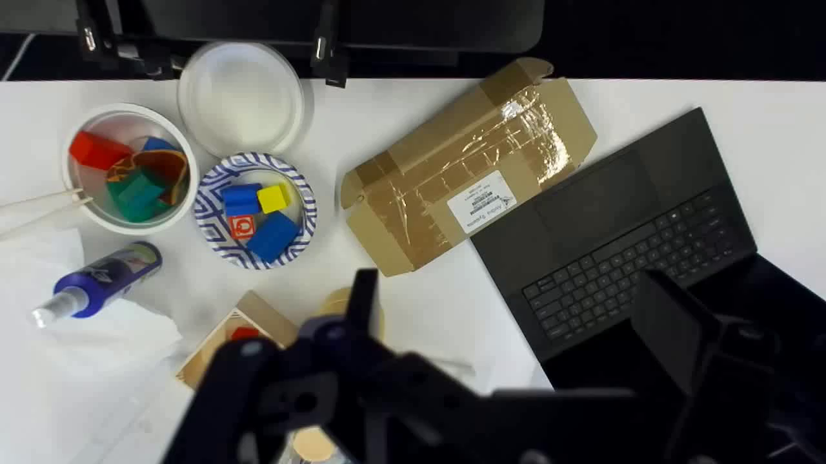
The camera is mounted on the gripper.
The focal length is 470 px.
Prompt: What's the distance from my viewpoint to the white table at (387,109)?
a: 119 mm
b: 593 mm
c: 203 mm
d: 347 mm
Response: b

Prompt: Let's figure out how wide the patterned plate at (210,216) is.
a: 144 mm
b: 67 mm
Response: a

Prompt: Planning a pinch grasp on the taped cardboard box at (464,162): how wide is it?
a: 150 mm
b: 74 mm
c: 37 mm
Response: a

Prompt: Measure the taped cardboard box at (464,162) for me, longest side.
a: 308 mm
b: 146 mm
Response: a

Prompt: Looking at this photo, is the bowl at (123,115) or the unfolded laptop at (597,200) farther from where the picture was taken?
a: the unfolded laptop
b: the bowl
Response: a

